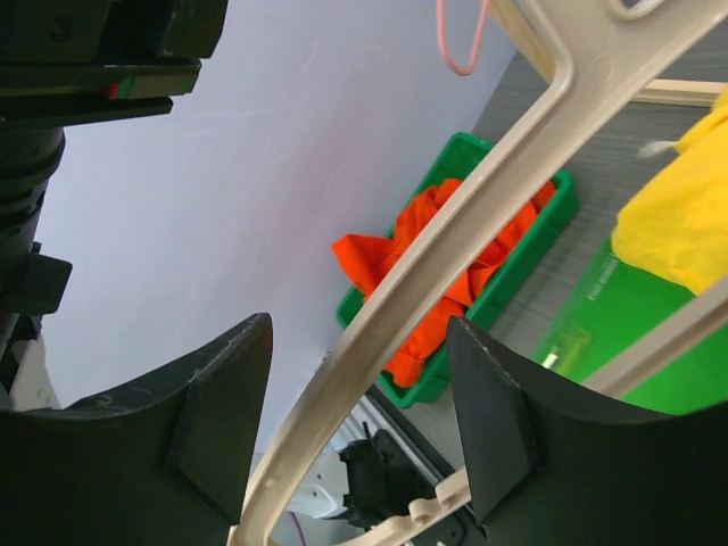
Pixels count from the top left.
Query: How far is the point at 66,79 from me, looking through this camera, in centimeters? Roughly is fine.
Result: That's 9 cm.
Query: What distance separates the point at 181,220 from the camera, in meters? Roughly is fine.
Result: Close to 0.64 m.
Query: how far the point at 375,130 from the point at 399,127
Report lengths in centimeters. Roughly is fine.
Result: They're about 5 cm apart.
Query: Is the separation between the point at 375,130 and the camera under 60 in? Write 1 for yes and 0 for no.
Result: 1
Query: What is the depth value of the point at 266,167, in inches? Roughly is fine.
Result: Approximately 26 in.
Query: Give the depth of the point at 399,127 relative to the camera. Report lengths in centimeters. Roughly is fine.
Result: It's roughly 75 cm from the lens.
